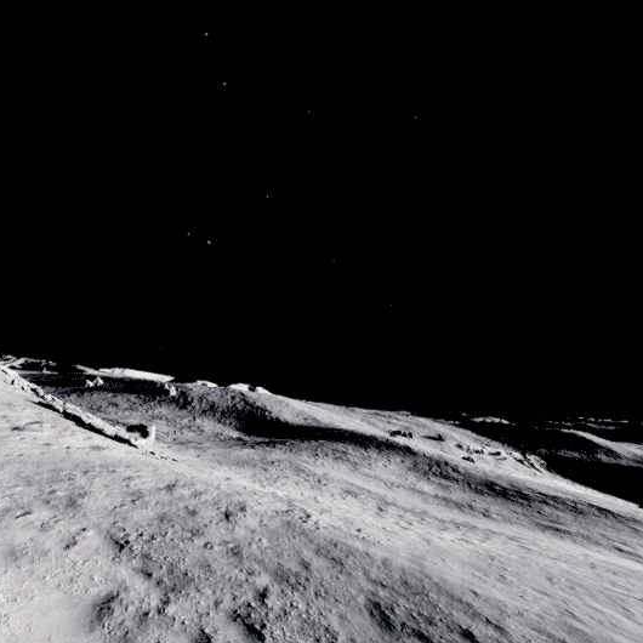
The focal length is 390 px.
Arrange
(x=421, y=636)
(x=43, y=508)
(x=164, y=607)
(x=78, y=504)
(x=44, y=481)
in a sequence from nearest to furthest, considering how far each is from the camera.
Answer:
(x=164, y=607) → (x=421, y=636) → (x=43, y=508) → (x=78, y=504) → (x=44, y=481)

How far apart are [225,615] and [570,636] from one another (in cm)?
819

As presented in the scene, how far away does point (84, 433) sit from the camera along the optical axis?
1820cm

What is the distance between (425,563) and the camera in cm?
1202

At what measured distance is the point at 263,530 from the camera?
11858 millimetres

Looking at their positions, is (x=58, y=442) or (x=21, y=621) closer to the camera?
(x=21, y=621)

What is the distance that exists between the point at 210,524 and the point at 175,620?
15.0 ft

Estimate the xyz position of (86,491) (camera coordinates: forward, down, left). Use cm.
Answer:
(1124, 529, 721)

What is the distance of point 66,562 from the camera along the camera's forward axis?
25.1ft

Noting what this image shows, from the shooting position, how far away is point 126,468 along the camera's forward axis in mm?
14637

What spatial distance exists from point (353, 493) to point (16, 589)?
32647mm

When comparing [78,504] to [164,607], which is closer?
[164,607]

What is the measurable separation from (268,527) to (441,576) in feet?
17.7

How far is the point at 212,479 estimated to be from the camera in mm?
18742

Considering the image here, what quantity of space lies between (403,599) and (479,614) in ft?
6.19

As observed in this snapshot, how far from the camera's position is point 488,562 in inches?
562

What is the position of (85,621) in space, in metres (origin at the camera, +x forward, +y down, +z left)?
(6.26, 5.27, 4.12)

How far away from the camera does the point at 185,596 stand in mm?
7624

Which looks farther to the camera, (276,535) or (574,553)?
(574,553)

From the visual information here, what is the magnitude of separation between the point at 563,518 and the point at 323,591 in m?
50.6

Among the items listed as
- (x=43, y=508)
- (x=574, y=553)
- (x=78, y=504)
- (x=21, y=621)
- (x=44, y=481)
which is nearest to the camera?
(x=21, y=621)

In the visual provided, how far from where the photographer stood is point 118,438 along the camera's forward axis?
20.7m

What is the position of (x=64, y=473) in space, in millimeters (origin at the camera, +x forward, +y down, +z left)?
(12144, 5106, 8501)
